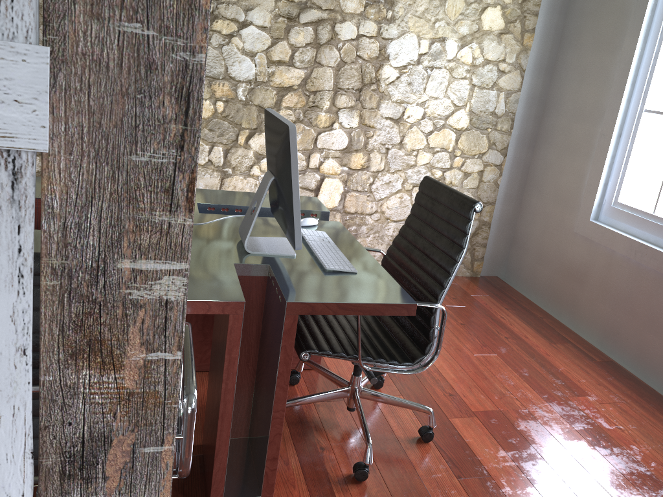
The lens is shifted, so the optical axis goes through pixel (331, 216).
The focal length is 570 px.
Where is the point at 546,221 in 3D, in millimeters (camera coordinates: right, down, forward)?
(1519, 37, 4044)

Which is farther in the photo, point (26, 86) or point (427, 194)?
point (427, 194)

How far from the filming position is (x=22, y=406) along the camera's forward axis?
0.76 m

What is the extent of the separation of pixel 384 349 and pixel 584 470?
990 millimetres

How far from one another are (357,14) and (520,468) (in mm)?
2674

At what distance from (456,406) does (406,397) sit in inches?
9.0

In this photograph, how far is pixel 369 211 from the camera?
3.99 meters

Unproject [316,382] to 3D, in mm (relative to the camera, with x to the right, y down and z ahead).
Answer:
(-67, 765, 2636)

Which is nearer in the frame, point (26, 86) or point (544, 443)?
point (26, 86)

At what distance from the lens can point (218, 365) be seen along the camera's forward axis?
5.91 feet

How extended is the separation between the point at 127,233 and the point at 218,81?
2.90 metres

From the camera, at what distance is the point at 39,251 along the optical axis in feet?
5.82

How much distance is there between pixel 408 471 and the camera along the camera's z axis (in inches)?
84.2

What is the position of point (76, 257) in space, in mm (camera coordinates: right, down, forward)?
(-316, 51, 711)

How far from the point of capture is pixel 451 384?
2789 mm

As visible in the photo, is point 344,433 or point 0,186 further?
point 344,433

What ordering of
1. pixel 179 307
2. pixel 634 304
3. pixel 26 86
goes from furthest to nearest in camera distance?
pixel 634 304
pixel 179 307
pixel 26 86

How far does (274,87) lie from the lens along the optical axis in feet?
11.7

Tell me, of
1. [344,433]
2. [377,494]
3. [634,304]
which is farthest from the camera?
[634,304]

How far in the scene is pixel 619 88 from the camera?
11.4ft

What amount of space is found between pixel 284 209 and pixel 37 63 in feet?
4.30

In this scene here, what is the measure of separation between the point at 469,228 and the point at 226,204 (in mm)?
1126

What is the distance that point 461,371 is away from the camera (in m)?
2.93
